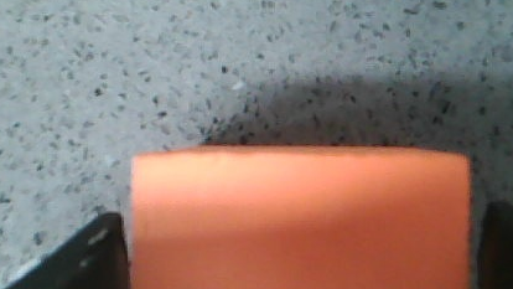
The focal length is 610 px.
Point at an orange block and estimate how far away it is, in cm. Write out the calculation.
Location: (301, 272)
Edge pixels: (131, 272), (467, 272)
Span in the image = 467 - 131 = 336 px
Real span: about 5.8 cm
Distance from the camera = focal length * real span / span in the image = 610 * 5.8 / 336 = 10.5 cm
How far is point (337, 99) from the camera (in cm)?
17.2
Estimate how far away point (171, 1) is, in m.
0.17
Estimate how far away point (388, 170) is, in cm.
10.9
